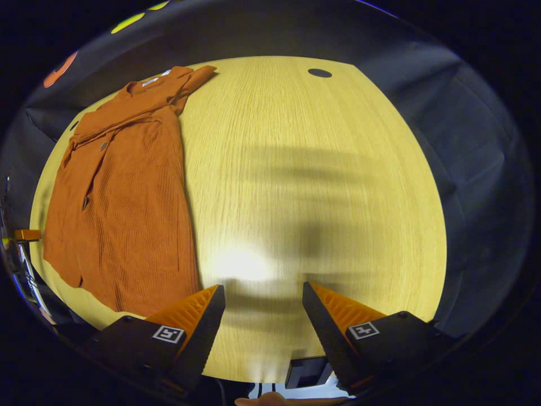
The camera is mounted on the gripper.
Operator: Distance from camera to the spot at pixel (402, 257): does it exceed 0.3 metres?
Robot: No
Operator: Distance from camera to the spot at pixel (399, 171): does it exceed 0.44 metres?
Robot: No
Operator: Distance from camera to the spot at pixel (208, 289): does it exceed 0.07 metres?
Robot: Yes
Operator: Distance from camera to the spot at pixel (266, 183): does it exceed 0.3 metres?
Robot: No
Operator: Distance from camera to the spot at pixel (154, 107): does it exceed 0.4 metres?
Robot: No
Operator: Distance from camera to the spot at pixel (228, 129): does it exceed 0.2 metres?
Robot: Yes
